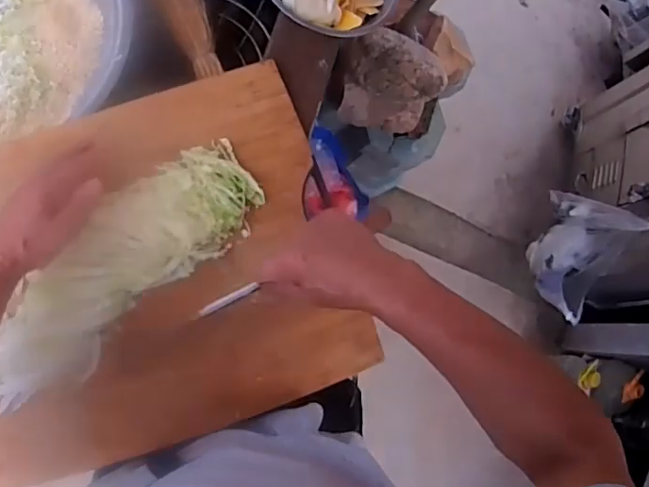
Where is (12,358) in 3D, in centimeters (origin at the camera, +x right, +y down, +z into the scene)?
(-30.8, 12.5, 52.1)

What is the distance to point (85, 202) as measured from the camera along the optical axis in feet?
1.581

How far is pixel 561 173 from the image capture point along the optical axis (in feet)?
6.616

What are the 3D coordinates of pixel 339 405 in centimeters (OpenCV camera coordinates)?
(2.5, 19.6, 69.6)

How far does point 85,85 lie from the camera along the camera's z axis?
2.270ft

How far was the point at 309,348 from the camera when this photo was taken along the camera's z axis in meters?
0.635

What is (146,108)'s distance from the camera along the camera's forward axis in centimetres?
59.4

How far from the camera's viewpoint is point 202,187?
0.588 meters

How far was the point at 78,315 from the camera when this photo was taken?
539mm

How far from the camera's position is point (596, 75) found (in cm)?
216.3

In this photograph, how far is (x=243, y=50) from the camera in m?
0.851
